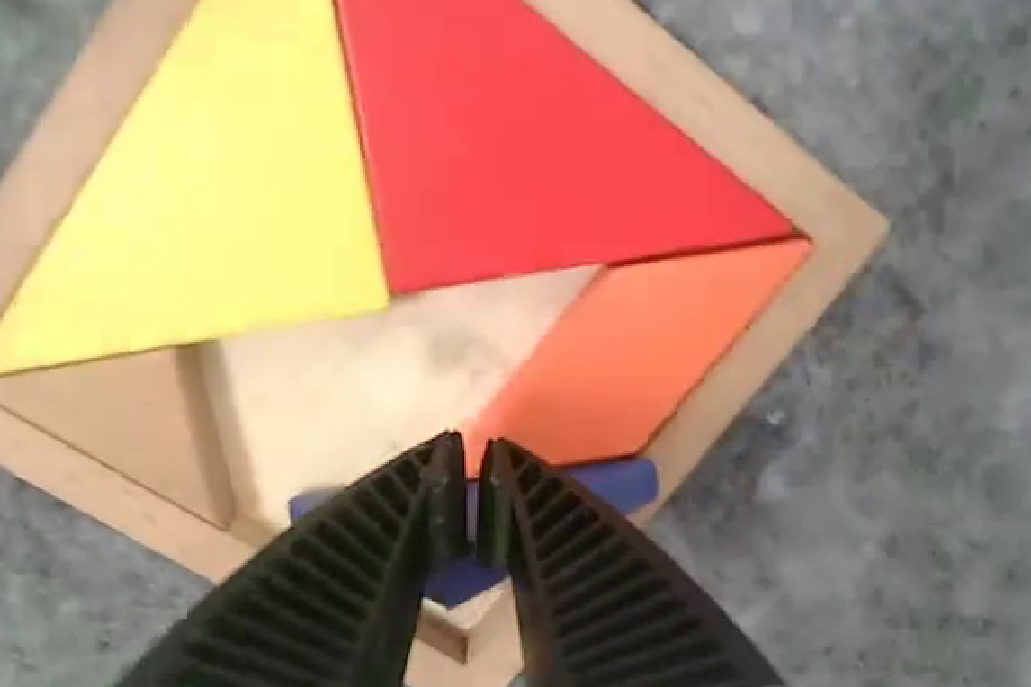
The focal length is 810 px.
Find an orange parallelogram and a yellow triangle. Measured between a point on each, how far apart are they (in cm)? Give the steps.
Orange parallelogram: pixel (630, 351), depth ~ 14.2 cm
Yellow triangle: pixel (218, 205), depth ~ 12.7 cm
Offset across the image ~ 7.0 cm
Depth offset = 14.2 - 12.7 = 1.5 cm
Total distance = sqrt(offset across the image**2 + depth offset**2) = sqrt(7.0**2 + 1.5**2) = 7.2 cm
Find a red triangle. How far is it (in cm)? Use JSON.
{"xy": [522, 115], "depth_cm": 12.8}
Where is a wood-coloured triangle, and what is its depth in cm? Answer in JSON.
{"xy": [117, 412], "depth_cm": 13.5}
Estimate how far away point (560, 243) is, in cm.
13.4
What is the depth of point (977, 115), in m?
0.145
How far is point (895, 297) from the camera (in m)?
0.152
